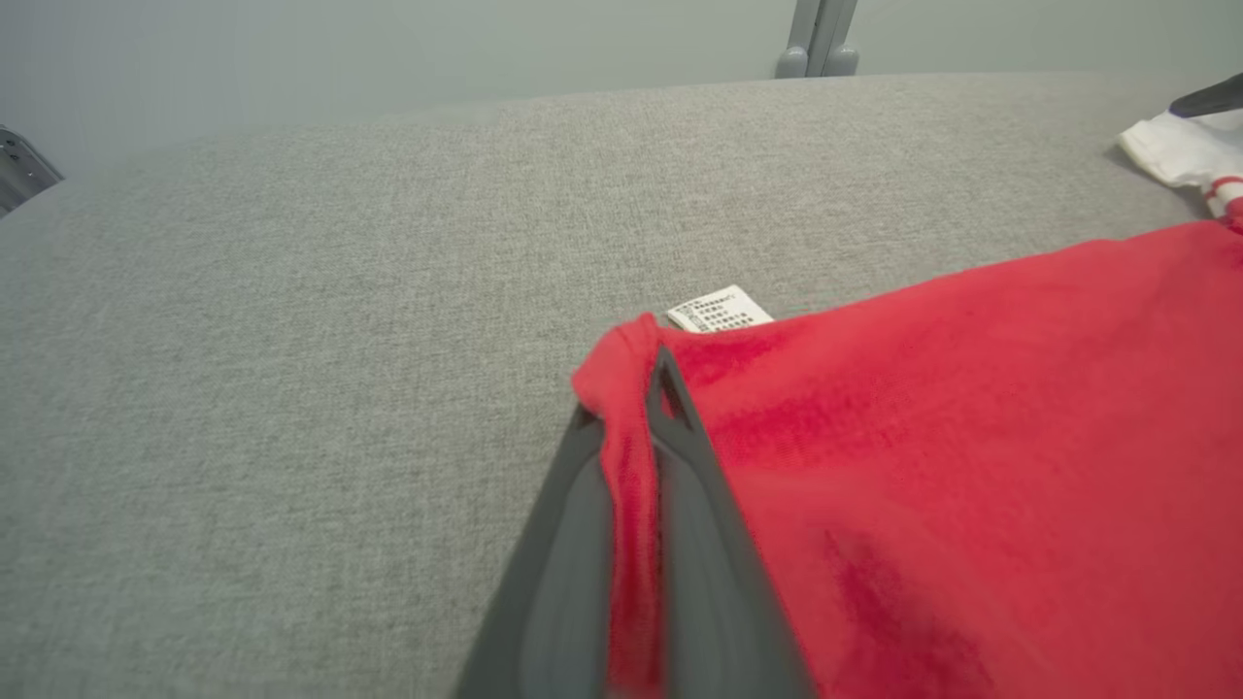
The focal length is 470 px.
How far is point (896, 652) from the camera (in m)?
0.09
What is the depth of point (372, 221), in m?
0.18
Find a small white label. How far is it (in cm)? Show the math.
Position in the image: (722, 311)
Edge pixels: (669, 321), (756, 302)
Apparent span = sqrt((756 - 669)^2 + (321 - 302)^2) = 89 px
True span ≈ 2.9 cm
Distance = focal length * true span / apparent span = 470 * 2.9 / 89 = 15.3 cm
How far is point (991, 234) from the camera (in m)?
0.17
